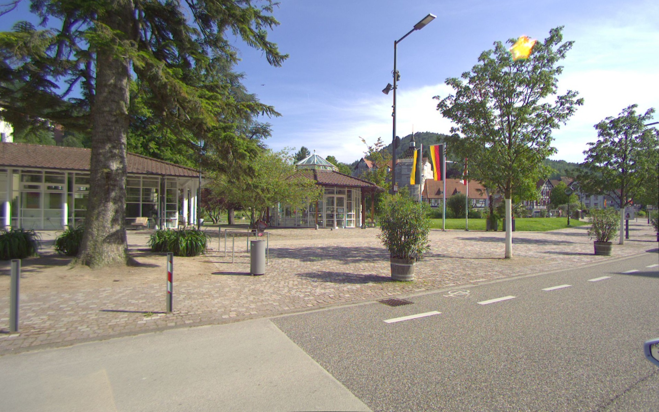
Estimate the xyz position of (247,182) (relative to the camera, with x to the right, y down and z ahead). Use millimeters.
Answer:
(-2668, -772, 10636)

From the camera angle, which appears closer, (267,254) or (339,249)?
(267,254)

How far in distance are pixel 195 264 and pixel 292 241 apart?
6.02 meters

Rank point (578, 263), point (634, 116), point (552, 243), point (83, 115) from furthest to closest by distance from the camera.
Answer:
point (634, 116) > point (552, 243) > point (578, 263) > point (83, 115)

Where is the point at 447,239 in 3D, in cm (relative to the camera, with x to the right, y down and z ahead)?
(572, 149, 1676)

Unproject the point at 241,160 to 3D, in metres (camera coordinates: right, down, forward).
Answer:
(-2.19, -1.11, 8.20)

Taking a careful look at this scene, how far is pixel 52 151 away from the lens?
20102mm

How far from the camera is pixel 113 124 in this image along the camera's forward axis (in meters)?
8.39

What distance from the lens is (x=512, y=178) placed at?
36.8ft

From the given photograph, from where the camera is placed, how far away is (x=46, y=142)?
21.7 m

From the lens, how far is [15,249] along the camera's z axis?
29.9 ft

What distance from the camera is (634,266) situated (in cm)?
987

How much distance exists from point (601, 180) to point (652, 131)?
3331 mm

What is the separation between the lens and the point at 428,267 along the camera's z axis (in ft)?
30.0

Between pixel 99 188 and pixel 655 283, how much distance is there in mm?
12792

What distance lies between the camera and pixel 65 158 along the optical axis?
19181mm

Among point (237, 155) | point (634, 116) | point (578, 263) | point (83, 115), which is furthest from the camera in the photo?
point (634, 116)

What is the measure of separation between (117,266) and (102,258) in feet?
1.34

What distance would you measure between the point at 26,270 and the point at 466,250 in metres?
13.0

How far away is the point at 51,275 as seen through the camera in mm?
6923

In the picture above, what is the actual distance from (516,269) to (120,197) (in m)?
10.6

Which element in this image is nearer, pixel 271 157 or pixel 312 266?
pixel 312 266

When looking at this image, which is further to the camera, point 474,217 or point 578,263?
point 474,217
